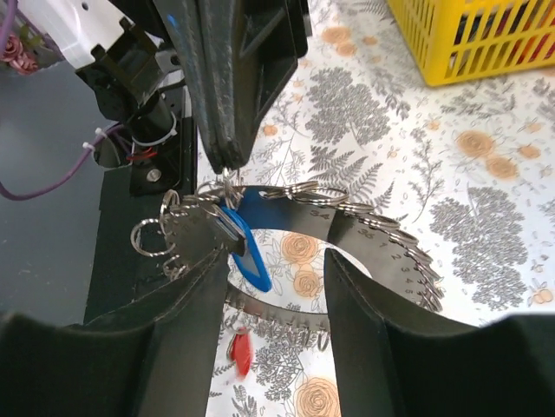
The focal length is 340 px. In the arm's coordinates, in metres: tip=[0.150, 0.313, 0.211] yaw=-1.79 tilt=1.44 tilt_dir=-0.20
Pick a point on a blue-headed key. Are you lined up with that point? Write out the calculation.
Blue-headed key: at (249, 254)
Going straight down, the gripper lands at: (309, 345)
Offset right in the picture ≈ -0.012 m
Offset up in the picture ≈ 0.002 m
Picture right, in the arm's axes = (cos(yaw), sin(yaw)) = (cos(-1.79), sin(-1.79)) = (-0.217, -0.976)
Picture up, in the arm's axes = (-sin(yaw), cos(yaw)) = (0.976, -0.217)
Move = offset right × picture right + offset up × picture up = -0.012 × (-0.217, -0.976) + 0.002 × (0.976, -0.217) = (0.005, 0.011) m
Goal = tip + move = (0.150, 0.313) + (0.005, 0.011) = (0.155, 0.324) m
Length of the move = √(0.005² + 0.011²) = 0.012 m
Lined up (within 0.02 m)? 0.012 < 0.02, so yes
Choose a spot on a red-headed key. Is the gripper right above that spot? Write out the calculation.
Red-headed key: at (240, 348)
Going straight down, the gripper lands at: (309, 345)
Offset right in the picture ≈ -0.063 m
Offset up in the picture ≈ -0.002 m
Picture right, in the arm's axes = (cos(yaw), sin(yaw)) = (cos(-1.79), sin(-1.79)) = (-0.217, -0.976)
Picture up, in the arm's axes = (-sin(yaw), cos(yaw)) = (0.976, -0.217)
Move = offset right × picture right + offset up × picture up = -0.063 × (-0.217, -0.976) + (-0.002) × (0.976, -0.217) = (0.012, 0.062) m
Goal = tip + move = (0.150, 0.313) + (0.012, 0.062) = (0.162, 0.375) m
Length of the move = √(0.012² + 0.062²) = 0.063 m
Lined up (within 0.02 m)? 0.063 ≥ 0.02, so no
